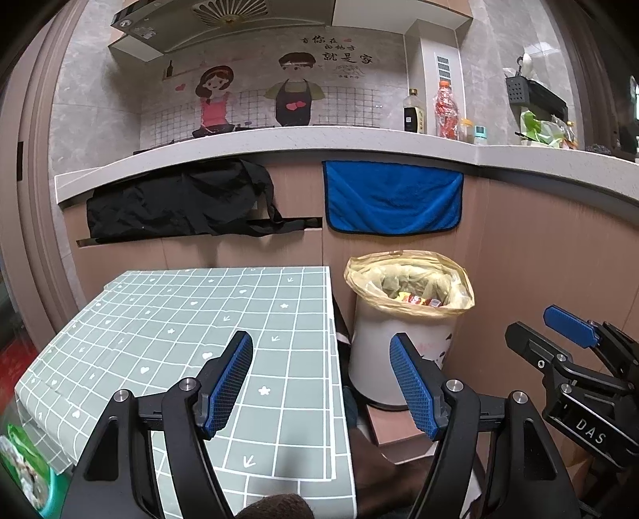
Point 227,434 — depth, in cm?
20.4 centimeters
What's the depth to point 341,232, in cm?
57.0 centimeters
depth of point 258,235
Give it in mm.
559 millimeters
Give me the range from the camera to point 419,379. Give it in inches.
3.1 inches
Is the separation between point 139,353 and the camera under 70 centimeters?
yes
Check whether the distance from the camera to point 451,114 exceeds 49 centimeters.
yes
